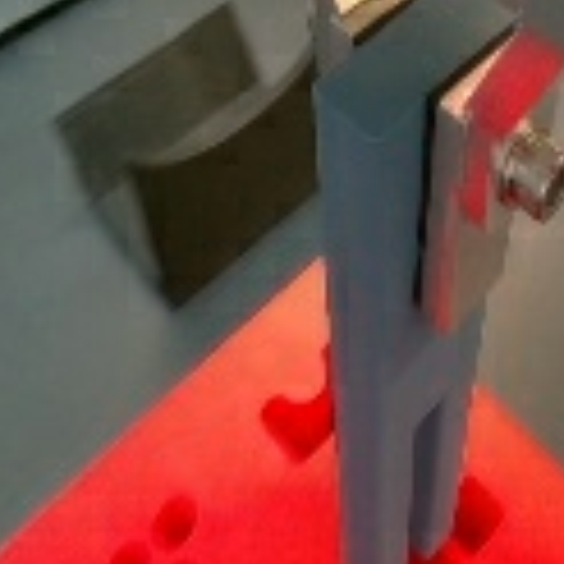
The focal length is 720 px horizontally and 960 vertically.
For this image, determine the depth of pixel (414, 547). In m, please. 0.226 meters.
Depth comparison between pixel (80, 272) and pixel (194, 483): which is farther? Pixel (80, 272).
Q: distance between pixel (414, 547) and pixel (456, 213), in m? 0.125 meters.
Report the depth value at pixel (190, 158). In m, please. 0.350 meters.
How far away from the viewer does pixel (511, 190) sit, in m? 0.114 meters.
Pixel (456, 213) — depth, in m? 0.125 meters.
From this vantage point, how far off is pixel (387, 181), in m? 0.123 meters.
